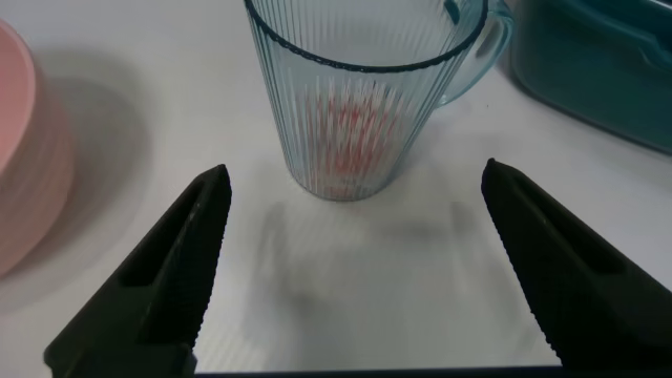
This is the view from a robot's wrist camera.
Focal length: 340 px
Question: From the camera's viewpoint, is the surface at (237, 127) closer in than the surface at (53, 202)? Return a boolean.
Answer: false

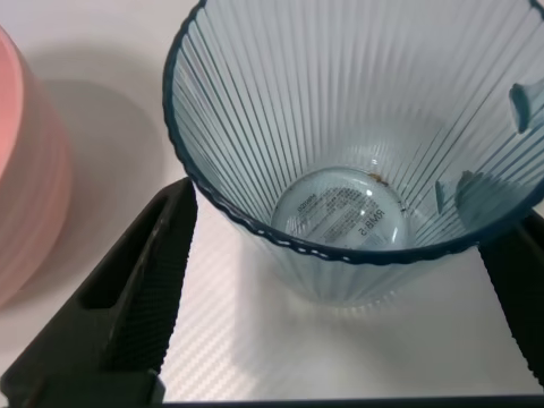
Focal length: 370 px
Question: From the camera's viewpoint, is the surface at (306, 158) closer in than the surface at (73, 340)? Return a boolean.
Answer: false

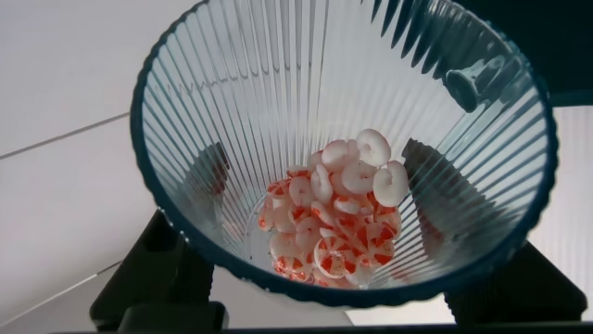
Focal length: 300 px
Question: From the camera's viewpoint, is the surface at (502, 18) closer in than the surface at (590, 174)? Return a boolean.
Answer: true

